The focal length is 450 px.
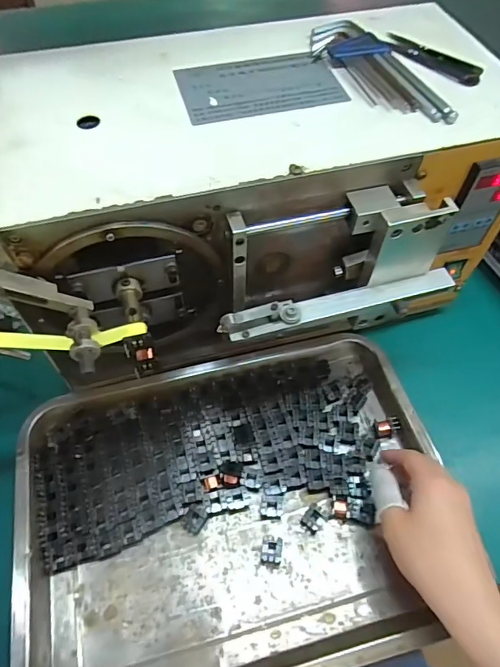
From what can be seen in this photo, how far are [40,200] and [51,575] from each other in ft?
1.021

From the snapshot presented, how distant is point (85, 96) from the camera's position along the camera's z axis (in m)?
0.354

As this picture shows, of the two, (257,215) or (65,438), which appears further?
(65,438)

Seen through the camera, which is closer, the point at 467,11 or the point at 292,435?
the point at 292,435

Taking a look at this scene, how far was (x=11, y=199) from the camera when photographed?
0.291 meters

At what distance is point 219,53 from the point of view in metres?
0.398

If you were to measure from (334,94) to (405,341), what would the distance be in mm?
417

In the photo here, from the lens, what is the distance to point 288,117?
0.352 m

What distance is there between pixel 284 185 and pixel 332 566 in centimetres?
32.6

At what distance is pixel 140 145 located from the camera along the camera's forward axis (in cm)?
32.9

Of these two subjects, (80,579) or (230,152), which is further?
(80,579)

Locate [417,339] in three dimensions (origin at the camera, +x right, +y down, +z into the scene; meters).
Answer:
(0.249, 0.008, 0.677)

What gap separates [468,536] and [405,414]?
0.456 ft

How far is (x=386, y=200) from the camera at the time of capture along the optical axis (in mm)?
338

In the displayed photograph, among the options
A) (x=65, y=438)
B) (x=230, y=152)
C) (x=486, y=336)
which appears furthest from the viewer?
(x=486, y=336)

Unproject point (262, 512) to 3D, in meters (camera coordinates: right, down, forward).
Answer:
(0.012, 0.169, 0.426)

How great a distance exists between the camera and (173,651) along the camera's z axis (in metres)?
0.363

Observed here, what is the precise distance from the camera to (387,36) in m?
0.421

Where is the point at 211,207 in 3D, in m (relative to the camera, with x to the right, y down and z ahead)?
(-0.027, -0.088, 0.319)

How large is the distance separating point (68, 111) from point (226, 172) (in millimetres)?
139

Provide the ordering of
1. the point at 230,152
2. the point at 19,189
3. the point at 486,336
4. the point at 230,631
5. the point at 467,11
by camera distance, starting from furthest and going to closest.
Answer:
the point at 467,11 > the point at 486,336 > the point at 230,631 > the point at 230,152 > the point at 19,189

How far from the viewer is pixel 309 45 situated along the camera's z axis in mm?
404

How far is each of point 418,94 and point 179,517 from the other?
411 millimetres
